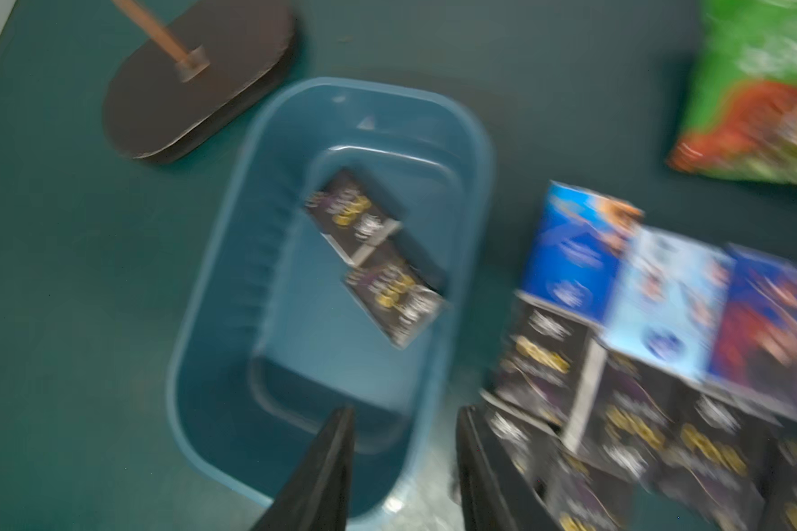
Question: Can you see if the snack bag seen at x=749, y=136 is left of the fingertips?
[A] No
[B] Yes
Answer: A

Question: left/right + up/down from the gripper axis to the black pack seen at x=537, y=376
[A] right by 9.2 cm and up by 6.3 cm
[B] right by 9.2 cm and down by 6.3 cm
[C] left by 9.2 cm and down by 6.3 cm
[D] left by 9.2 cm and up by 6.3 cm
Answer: B

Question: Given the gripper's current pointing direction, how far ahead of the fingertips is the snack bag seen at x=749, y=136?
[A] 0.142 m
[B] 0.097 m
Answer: A

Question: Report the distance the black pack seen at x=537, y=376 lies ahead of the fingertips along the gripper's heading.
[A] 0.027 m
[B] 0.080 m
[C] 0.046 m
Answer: B

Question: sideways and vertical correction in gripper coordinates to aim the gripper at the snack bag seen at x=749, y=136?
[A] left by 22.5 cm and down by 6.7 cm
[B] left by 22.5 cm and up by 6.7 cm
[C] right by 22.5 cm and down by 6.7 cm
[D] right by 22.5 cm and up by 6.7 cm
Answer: D

